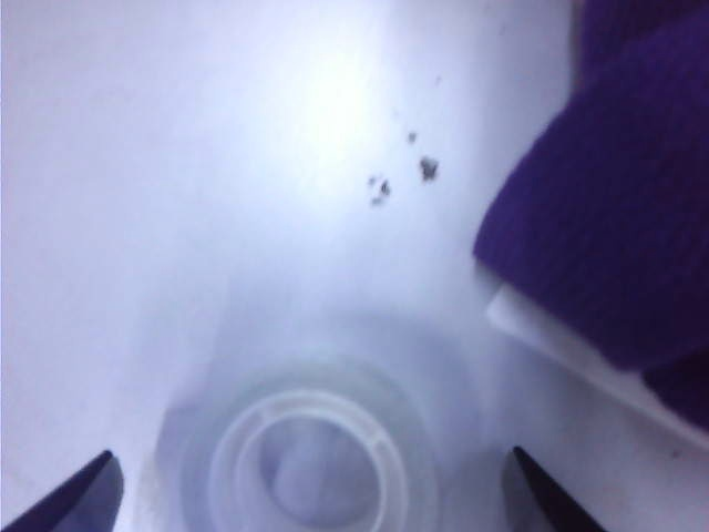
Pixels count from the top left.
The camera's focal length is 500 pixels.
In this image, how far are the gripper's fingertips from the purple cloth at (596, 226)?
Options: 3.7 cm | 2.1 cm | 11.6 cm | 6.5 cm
6.5 cm
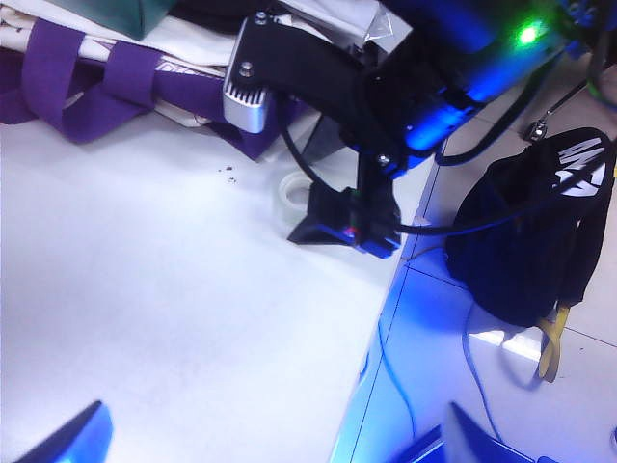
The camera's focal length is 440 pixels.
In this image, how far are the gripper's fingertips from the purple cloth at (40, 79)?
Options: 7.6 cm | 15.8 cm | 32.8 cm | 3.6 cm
32.8 cm
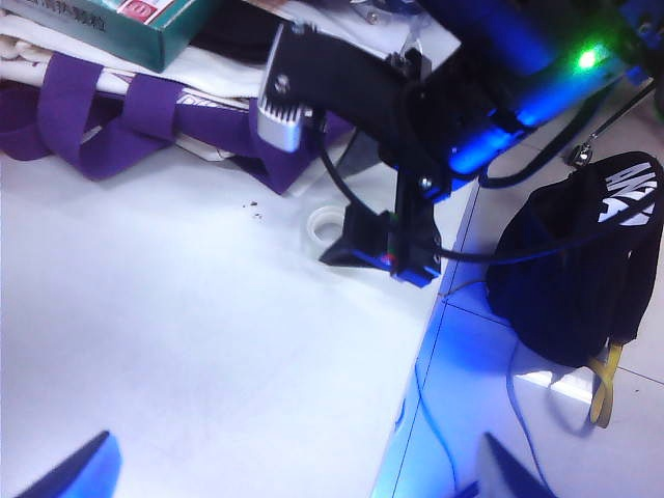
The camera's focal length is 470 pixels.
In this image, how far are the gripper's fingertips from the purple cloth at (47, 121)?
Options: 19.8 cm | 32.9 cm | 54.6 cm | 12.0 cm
32.9 cm
